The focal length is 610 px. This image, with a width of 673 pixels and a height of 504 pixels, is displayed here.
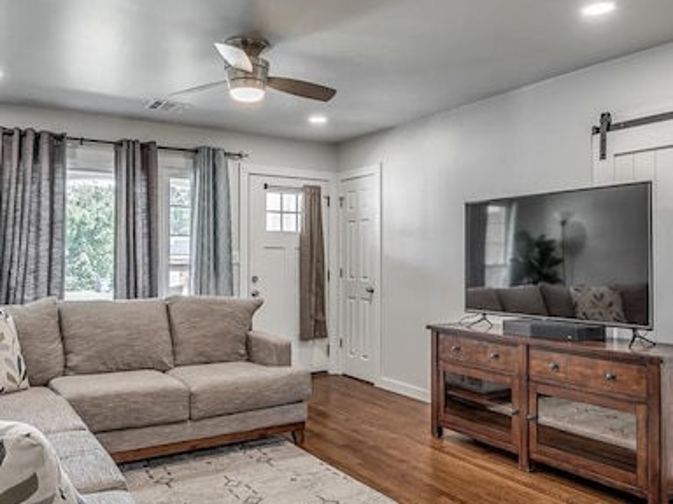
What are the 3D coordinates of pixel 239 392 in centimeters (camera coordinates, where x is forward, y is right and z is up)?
(385, -62, -89)

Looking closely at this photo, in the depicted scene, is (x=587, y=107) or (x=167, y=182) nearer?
(x=587, y=107)

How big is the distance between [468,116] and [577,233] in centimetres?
168

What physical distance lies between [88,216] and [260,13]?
2.97 metres

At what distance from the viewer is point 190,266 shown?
220 inches

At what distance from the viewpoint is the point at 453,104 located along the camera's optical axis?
16.0 feet

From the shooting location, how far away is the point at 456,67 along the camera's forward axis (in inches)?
154

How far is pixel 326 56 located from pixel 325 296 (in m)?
3.19

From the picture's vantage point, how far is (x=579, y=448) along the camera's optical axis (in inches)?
132

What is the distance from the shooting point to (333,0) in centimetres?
289

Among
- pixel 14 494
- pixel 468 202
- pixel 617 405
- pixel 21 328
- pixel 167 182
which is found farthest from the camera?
pixel 167 182

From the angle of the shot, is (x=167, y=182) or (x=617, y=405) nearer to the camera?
(x=617, y=405)

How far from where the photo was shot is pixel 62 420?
9.59 ft

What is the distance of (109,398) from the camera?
137 inches

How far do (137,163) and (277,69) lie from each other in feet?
6.21

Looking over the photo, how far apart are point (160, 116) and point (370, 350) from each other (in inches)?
116

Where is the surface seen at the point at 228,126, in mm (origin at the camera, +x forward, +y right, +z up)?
(5728, -1027, 1197)

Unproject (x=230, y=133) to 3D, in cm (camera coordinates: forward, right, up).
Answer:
(590, -104, 116)

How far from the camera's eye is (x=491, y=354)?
386cm

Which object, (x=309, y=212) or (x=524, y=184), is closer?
(x=524, y=184)

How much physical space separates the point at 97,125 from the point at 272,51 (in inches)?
91.7

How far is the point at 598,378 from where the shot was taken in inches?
126

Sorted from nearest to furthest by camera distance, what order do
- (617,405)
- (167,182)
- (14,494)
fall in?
(14,494)
(617,405)
(167,182)
